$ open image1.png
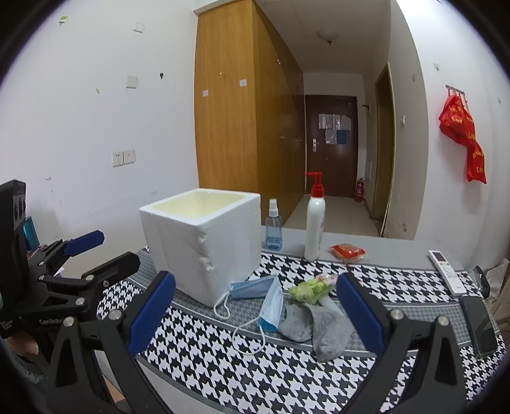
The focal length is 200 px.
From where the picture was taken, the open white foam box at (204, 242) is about 0.26 m away.
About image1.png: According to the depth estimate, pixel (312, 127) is 3.40 m from the camera.
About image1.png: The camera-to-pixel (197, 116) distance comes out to 1.51 m.
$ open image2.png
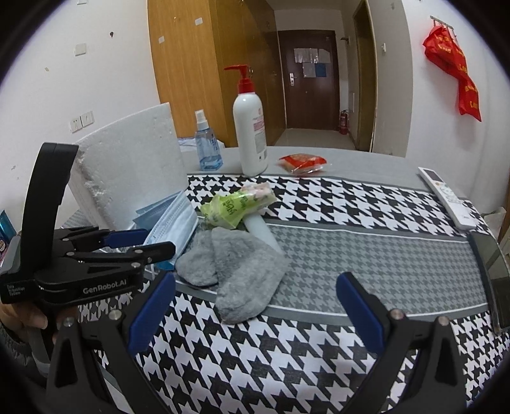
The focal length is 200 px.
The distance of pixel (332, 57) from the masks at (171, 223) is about 3.82 m.
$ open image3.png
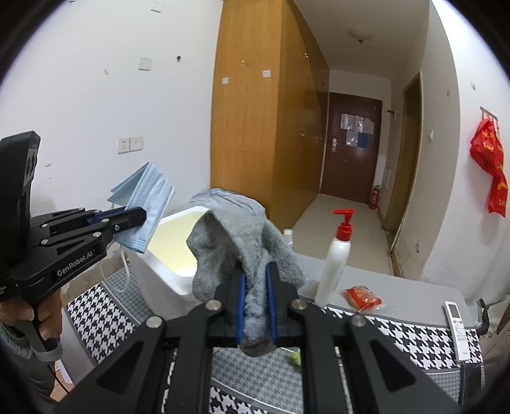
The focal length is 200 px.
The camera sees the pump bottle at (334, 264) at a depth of 0.31 m.
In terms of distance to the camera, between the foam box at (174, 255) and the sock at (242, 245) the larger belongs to the foam box.
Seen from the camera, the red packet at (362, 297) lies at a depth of 0.33 m.
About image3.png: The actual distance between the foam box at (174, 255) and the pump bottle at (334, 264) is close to 0.29 m.
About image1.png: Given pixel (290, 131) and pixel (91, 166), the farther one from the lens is pixel (290, 131).
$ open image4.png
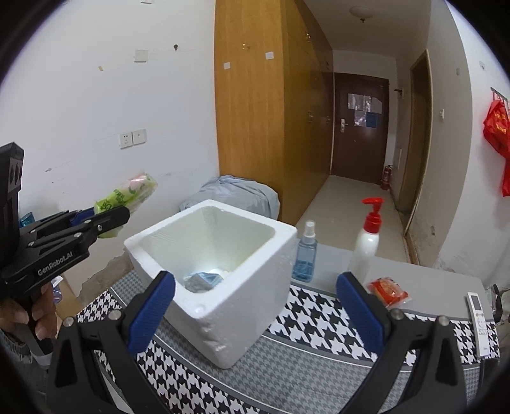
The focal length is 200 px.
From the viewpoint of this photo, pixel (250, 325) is 0.22 m away.
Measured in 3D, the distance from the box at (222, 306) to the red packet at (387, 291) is 0.32 m.
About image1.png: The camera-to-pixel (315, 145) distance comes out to 3.51 m.
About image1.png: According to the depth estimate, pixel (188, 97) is 1.39 m from the camera.
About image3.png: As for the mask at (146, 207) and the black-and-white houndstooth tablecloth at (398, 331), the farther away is the black-and-white houndstooth tablecloth.
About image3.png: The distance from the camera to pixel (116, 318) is 0.27 m.
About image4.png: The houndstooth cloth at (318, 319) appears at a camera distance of 0.29 m.
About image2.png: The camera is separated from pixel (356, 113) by 2.21 m.
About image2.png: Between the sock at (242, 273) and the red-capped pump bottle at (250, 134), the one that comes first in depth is the sock.
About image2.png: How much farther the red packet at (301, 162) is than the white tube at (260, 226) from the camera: 0.10 m.
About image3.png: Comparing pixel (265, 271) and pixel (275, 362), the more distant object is pixel (275, 362).
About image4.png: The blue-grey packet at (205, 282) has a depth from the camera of 0.30 m.
